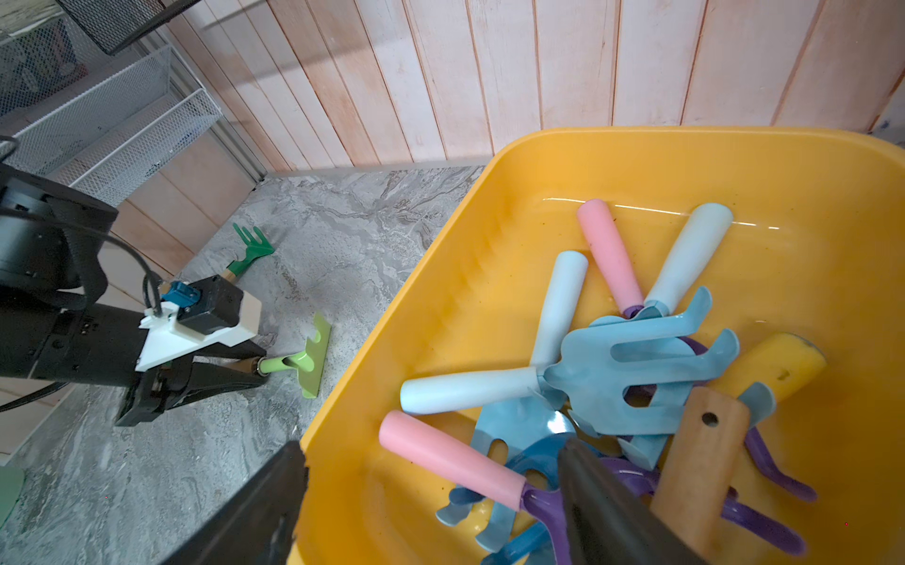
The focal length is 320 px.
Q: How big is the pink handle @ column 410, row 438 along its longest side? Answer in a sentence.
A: It comes to about 9.9 centimetres.
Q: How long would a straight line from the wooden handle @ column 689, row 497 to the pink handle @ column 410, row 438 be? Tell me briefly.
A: Close to 15.0 centimetres.
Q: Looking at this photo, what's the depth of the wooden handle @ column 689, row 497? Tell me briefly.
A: 14.3 centimetres from the camera.
